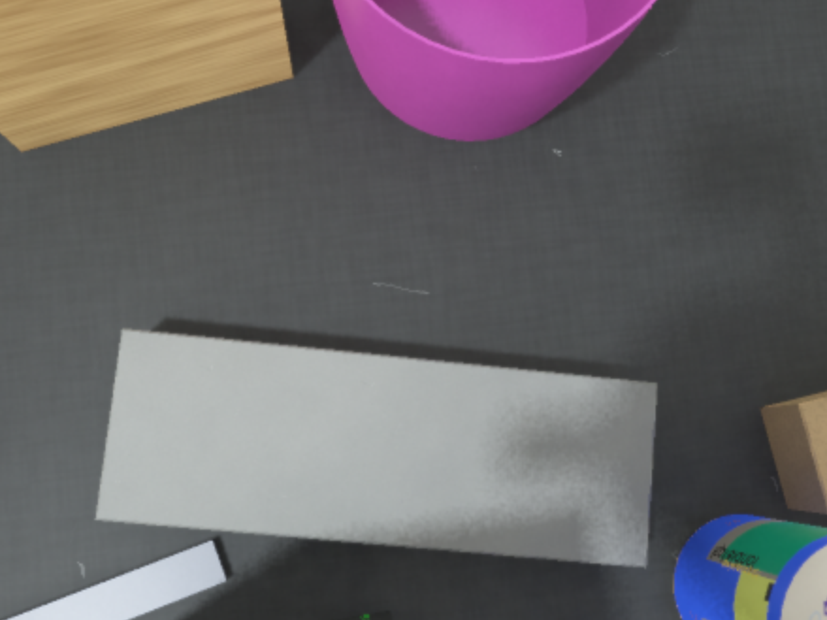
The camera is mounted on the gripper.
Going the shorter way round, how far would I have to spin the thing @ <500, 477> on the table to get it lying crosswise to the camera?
5 deg.
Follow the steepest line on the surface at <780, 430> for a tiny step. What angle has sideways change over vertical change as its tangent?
0 deg.
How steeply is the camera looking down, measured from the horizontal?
80 deg.
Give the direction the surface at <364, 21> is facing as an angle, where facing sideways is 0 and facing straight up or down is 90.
3 deg.
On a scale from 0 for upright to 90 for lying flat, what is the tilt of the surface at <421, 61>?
3 deg.
